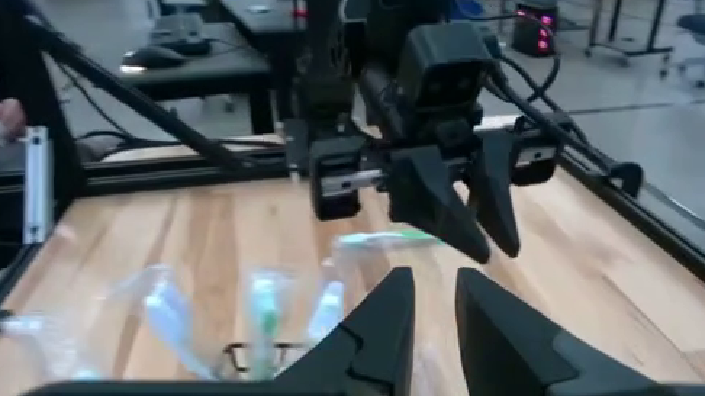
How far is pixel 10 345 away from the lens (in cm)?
45.1

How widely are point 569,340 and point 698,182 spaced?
10.234ft

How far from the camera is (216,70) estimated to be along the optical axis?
1046 millimetres

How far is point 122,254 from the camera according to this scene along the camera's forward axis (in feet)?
1.869

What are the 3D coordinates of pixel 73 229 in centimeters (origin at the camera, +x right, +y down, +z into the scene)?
(-35.3, 4.1, 62.3)

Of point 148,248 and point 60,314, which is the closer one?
point 60,314

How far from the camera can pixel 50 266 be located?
55.6 centimetres

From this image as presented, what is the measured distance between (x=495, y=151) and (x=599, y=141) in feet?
10.440

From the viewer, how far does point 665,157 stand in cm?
279.9

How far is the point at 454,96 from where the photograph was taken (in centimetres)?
30.1

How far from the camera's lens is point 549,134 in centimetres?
32.0

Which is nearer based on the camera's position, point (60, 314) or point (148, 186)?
point (60, 314)

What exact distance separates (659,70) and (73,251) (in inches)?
206.78

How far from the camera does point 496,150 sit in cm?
29.5

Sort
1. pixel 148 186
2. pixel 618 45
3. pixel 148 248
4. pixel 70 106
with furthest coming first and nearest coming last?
pixel 618 45
pixel 148 186
pixel 70 106
pixel 148 248

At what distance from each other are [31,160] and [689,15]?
4908mm

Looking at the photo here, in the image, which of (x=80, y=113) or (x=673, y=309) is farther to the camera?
(x=80, y=113)

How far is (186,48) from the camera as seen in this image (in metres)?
1.128

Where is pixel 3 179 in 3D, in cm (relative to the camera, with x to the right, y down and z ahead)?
(-49.6, -2.7, 70.9)

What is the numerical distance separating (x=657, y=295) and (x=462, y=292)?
1.580 ft

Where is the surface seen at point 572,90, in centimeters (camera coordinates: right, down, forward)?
(192.5, -94.0, 397.7)

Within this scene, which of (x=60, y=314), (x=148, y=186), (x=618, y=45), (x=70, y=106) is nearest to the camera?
(x=60, y=314)

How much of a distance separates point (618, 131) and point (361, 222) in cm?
319.9
